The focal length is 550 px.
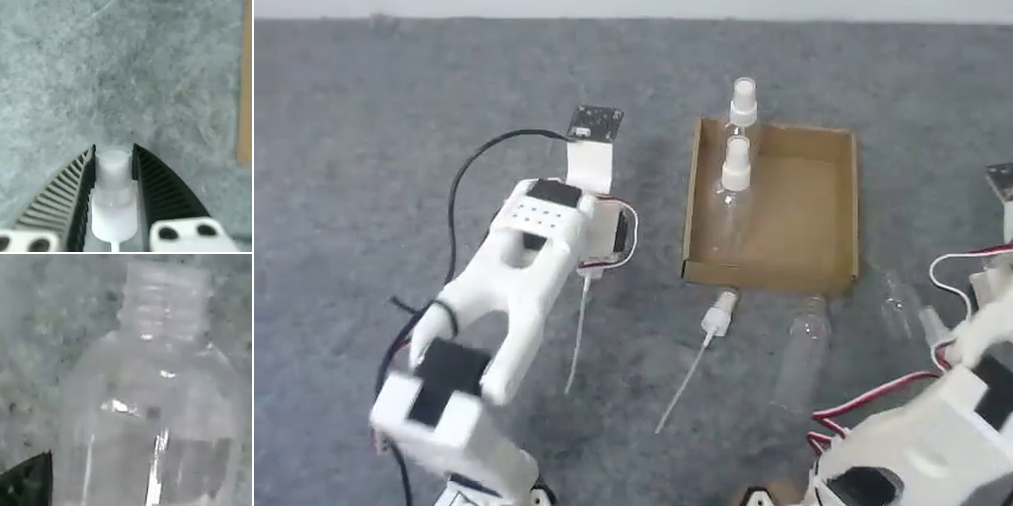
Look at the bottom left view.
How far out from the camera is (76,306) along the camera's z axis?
0.140 m

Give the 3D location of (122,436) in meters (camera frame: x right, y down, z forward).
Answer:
(-0.001, 0.014, 0.138)

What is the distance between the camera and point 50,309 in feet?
0.457

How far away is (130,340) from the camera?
14.4cm

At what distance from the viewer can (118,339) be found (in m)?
0.144

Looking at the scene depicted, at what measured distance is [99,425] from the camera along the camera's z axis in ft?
0.453

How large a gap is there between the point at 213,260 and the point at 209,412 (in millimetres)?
40

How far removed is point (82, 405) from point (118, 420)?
0.42 inches

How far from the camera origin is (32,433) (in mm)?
147

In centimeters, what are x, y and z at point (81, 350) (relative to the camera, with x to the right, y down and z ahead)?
(-1.2, -0.8, 14.3)

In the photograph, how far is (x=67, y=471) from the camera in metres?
0.142

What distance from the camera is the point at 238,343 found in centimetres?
14.9

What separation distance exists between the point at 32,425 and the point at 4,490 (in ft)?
0.105

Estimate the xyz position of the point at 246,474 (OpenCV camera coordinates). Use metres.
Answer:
(0.035, 0.028, 0.160)

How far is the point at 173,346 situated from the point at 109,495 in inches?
1.67

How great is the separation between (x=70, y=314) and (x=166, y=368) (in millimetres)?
28

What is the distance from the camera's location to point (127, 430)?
0.452 ft
